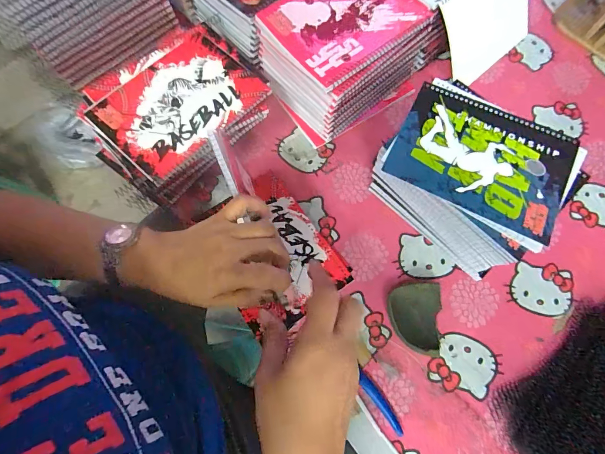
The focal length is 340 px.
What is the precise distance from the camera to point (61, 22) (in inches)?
17.99

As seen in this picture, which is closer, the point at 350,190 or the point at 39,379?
the point at 39,379

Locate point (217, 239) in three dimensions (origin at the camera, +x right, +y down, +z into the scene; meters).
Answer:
(-0.075, 0.011, 0.300)

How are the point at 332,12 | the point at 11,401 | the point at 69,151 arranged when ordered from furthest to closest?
the point at 69,151
the point at 332,12
the point at 11,401

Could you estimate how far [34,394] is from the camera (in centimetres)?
20.2

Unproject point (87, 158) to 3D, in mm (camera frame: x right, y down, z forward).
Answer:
(-809, -256, 1282)

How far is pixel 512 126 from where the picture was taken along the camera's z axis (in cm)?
41.3

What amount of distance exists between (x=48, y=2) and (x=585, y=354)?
2.650ft

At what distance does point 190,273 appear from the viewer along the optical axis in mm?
290

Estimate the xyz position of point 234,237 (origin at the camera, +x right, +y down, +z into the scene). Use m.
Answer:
(-0.061, 0.010, 0.305)

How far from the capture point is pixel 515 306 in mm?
457

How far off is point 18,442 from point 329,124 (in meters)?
0.458

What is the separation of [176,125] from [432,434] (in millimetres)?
501

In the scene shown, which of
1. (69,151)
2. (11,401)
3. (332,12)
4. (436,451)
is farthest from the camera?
(69,151)

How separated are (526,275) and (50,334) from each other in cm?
53.5

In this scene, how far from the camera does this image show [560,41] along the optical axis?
0.587m

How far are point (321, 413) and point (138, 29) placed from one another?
593 millimetres

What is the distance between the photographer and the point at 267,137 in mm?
540

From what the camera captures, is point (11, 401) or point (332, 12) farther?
point (332, 12)

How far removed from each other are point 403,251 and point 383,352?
5.51 inches

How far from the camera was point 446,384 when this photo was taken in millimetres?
428

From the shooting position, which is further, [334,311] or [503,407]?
[503,407]

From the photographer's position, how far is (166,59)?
1.567 ft
